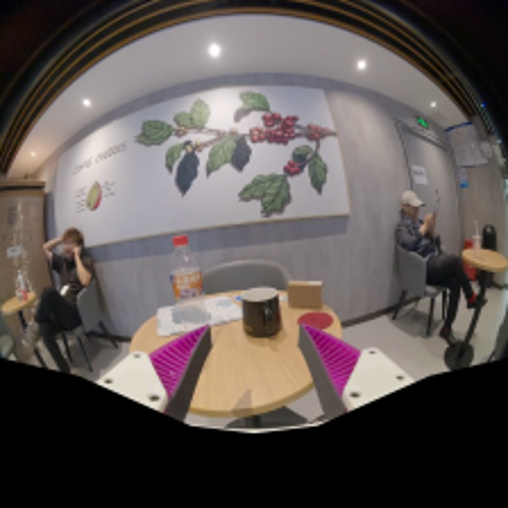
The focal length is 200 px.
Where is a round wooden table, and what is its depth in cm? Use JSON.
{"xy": [250, 375], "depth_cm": 30.4}
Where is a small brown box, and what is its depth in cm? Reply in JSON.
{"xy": [305, 293], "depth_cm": 54.9}
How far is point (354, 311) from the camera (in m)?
1.641
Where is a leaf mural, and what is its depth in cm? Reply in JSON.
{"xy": [227, 155], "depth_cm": 133.4}
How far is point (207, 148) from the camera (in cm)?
131.4
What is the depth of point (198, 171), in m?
1.339
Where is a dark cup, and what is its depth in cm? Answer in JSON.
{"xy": [259, 314], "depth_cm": 41.8}
